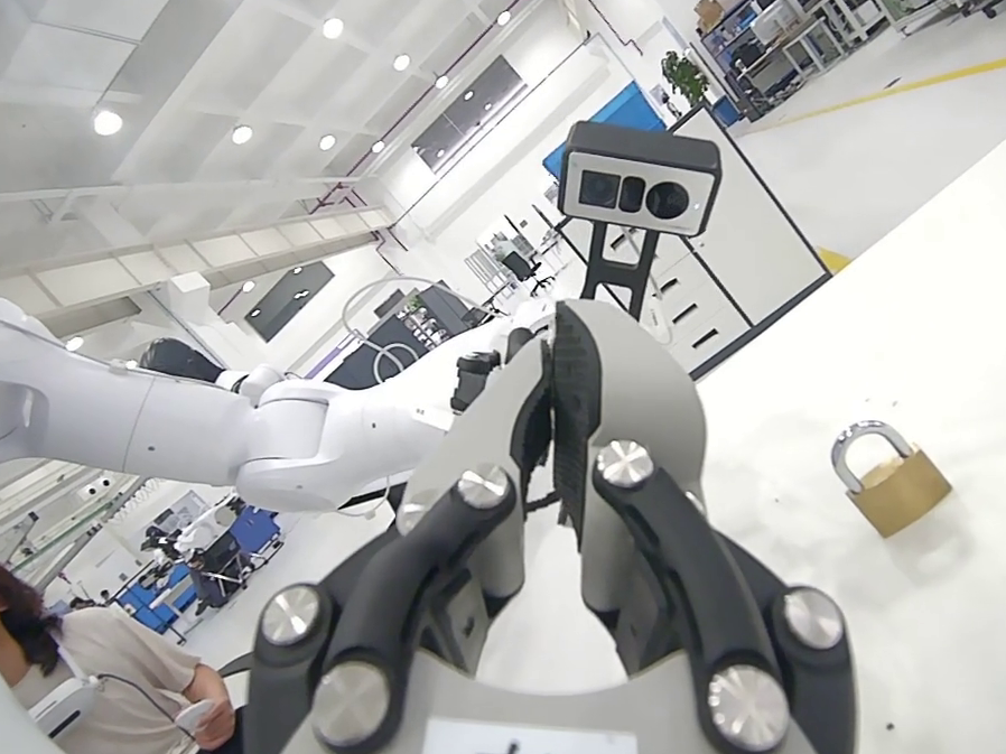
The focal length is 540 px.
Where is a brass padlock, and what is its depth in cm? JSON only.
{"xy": [905, 487], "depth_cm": 27.6}
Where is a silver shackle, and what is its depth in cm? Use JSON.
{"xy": [850, 434], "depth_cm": 28.4}
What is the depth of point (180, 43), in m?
3.534
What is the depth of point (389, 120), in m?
6.288
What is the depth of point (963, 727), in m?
0.195
